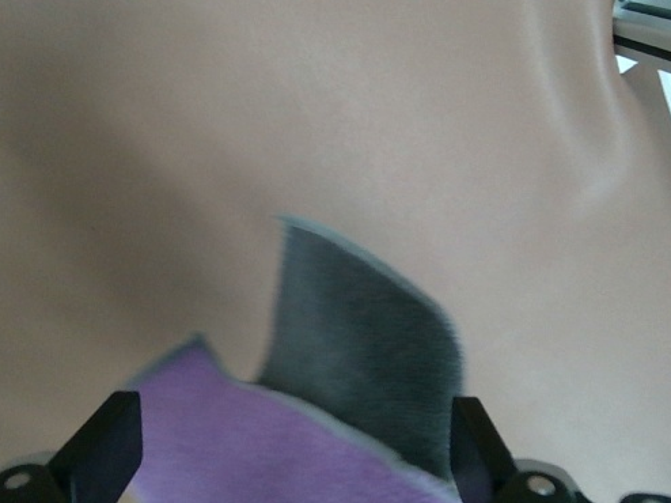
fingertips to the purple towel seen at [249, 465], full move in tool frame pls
left 0.022m, down 0.036m, forward 0.040m
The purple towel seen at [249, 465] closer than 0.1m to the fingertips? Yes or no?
yes
